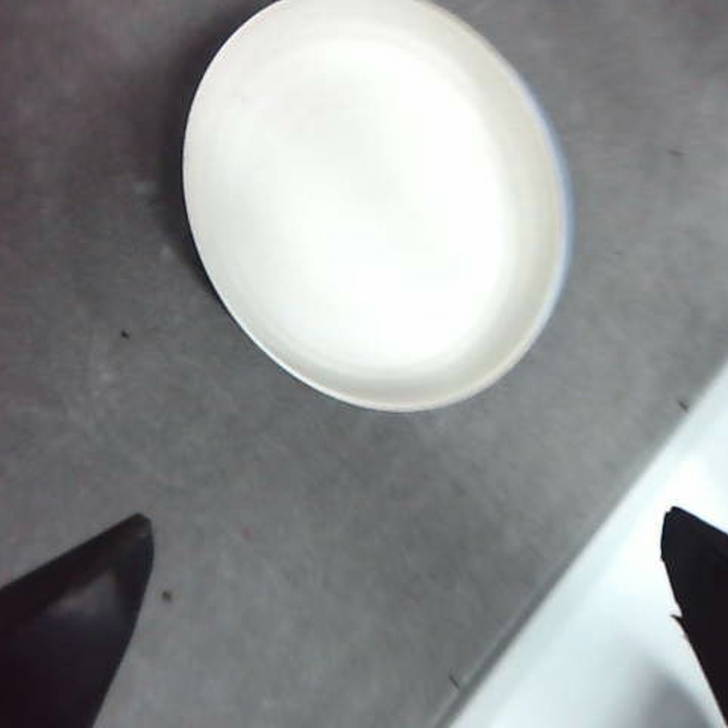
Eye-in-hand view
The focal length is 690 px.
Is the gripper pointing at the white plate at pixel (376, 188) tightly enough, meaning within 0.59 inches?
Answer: No
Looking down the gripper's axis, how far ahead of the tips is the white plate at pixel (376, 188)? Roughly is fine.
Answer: About 27 centimetres along the axis.
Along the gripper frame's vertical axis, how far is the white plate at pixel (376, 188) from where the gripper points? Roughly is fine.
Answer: The gripper should go 3 centimetres up.
